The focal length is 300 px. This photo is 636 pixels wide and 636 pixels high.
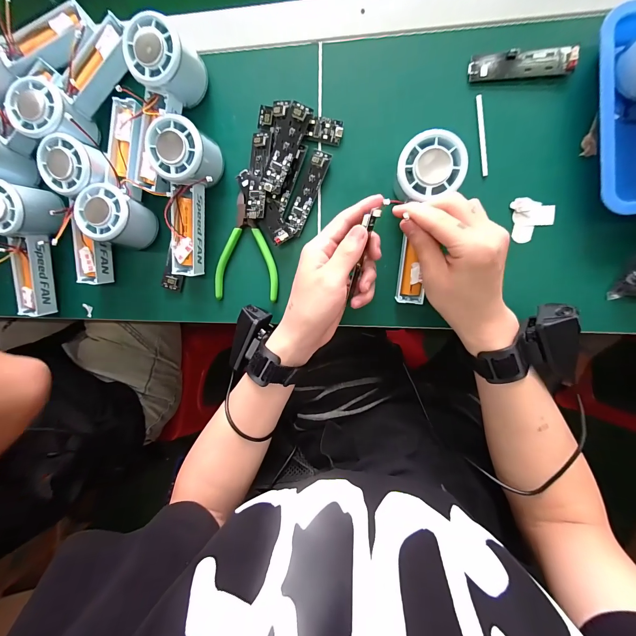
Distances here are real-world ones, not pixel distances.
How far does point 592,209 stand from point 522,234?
2.46 inches

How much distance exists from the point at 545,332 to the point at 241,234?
315 millimetres

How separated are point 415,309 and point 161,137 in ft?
1.01

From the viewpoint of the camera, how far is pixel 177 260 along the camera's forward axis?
33.3 cm

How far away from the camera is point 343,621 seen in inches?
7.91

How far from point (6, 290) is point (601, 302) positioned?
671 millimetres

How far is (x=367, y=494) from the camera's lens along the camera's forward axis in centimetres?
28.2

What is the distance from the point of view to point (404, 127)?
0.31 m

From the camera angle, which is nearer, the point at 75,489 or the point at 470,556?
the point at 470,556

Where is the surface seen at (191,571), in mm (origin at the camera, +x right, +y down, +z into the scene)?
(-92, 186, 218)

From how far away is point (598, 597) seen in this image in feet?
0.74

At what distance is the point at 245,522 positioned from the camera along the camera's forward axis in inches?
10.51

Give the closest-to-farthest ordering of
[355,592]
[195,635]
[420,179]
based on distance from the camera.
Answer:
1. [195,635]
2. [355,592]
3. [420,179]

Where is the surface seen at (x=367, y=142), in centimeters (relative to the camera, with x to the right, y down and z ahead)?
(5.3, -18.7, 31.8)

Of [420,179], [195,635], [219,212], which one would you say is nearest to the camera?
[195,635]

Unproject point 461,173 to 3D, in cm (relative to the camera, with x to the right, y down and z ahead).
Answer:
(12.4, -12.5, 25.8)

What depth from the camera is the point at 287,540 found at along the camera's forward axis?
0.25 metres

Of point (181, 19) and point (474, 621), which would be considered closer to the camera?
point (474, 621)

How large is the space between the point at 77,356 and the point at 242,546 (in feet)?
1.71

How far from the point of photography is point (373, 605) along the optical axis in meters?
0.21

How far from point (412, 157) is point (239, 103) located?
0.673 feet

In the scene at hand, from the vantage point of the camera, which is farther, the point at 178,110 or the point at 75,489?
the point at 75,489

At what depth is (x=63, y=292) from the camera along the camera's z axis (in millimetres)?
391
